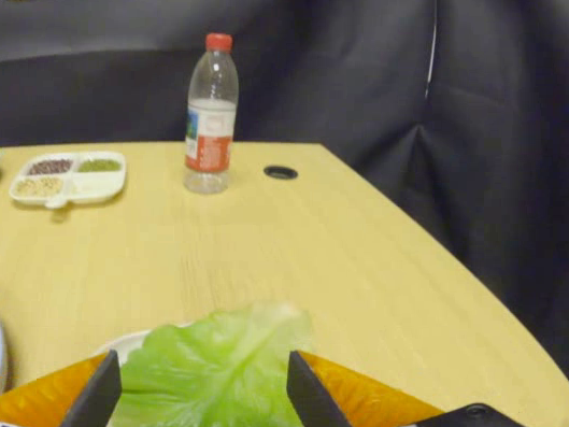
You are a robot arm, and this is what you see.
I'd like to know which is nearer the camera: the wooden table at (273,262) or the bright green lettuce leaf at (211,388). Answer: the bright green lettuce leaf
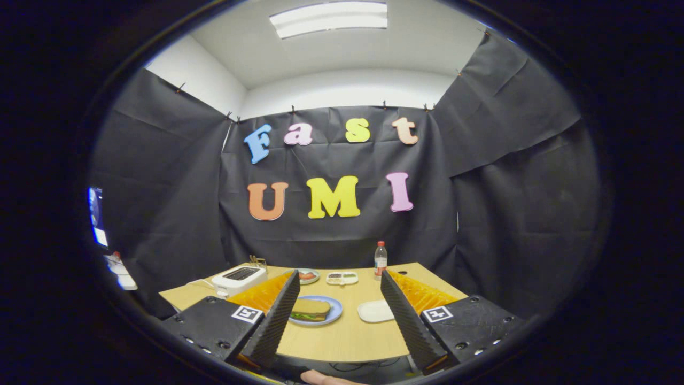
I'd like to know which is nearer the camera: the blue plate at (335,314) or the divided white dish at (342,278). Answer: the blue plate
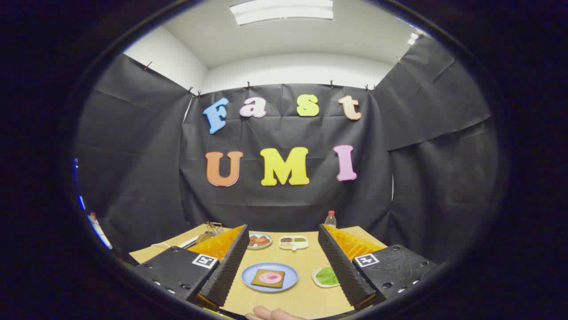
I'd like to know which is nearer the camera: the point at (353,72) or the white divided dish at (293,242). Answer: the white divided dish at (293,242)
